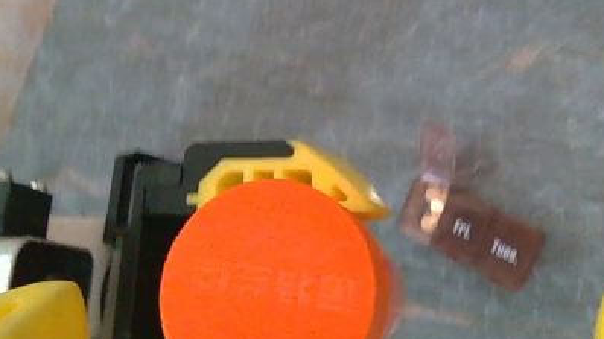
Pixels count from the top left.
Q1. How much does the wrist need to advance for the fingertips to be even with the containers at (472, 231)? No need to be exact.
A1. approximately 21 cm

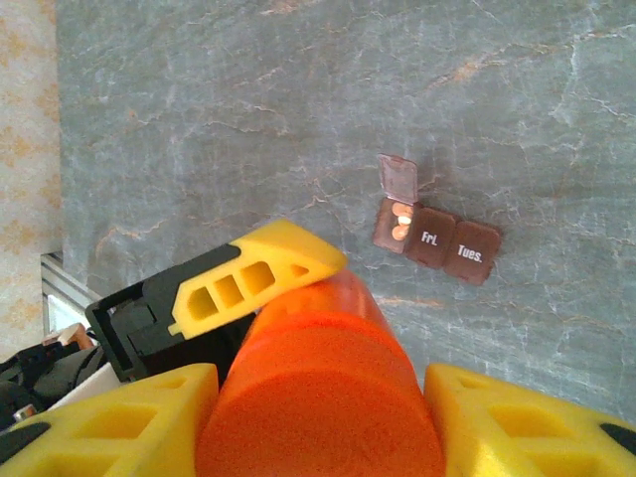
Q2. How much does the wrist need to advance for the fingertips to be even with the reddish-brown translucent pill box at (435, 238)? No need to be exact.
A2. approximately 17 cm

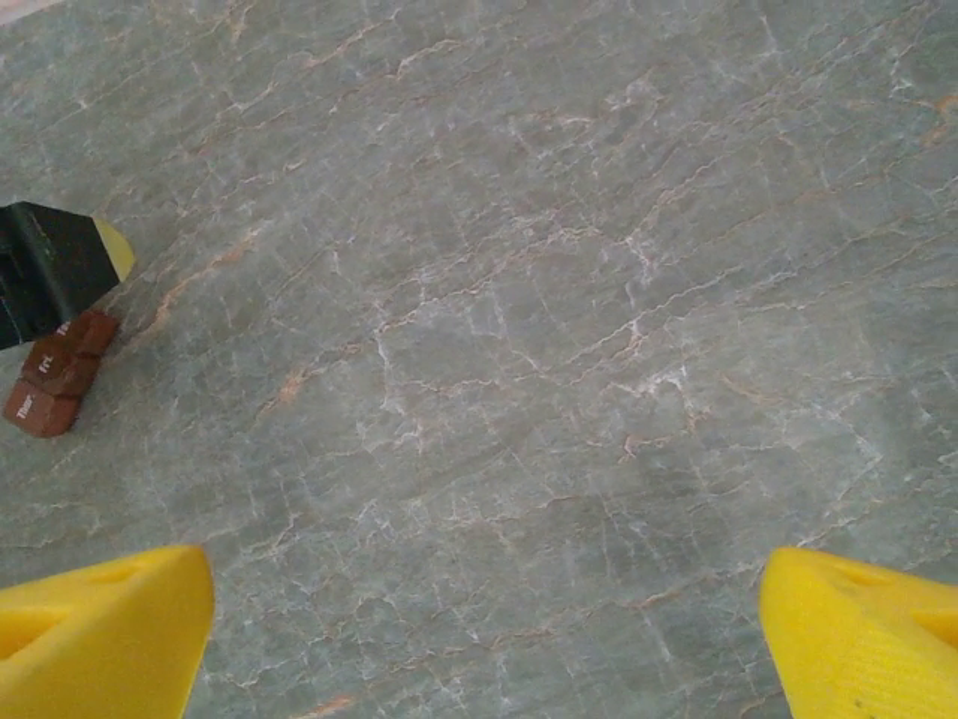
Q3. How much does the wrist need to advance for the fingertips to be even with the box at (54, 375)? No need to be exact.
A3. approximately 25 cm

